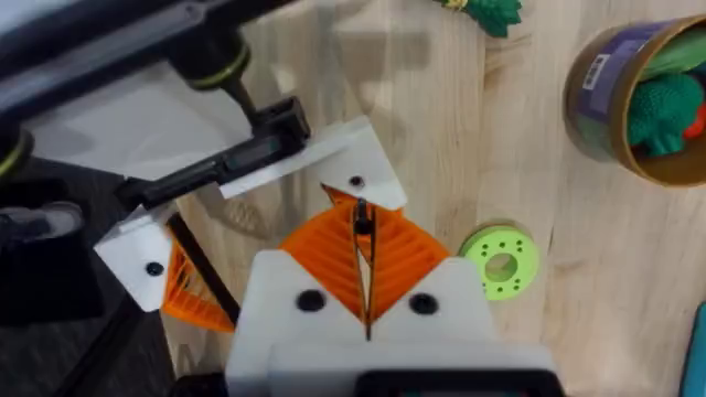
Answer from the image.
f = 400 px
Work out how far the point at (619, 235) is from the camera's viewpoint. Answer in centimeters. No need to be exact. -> Around 47 centimeters.
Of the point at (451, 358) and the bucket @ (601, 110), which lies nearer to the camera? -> The point at (451, 358), by the look of it.
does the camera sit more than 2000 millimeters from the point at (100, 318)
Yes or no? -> No.
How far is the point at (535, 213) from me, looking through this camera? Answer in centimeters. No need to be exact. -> Around 45 centimeters.
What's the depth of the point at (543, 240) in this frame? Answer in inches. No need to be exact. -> It's about 18 inches away.
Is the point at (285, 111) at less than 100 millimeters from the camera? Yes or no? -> No.
